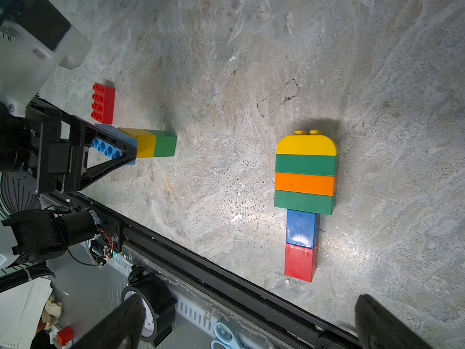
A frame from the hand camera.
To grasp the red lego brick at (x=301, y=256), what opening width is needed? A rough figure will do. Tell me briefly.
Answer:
The red lego brick at (x=301, y=256): about 4 centimetres.
